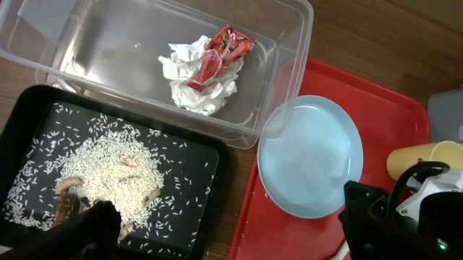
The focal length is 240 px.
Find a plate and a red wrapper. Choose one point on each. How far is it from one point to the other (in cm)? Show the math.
Plate: pixel (311, 159), depth ≈ 37.8 cm
Red wrapper: pixel (230, 45), depth ≈ 35.2 cm
Difference in the image plane ≈ 21.7 cm
Depth difference = 37.8 − 35.2 = 2.6 cm
Distance = √(difference in the image plane² + depth difference²) = √(21.7² + 2.6²) = 21.9 cm
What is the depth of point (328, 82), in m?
0.403
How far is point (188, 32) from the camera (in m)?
0.365
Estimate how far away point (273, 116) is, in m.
0.305
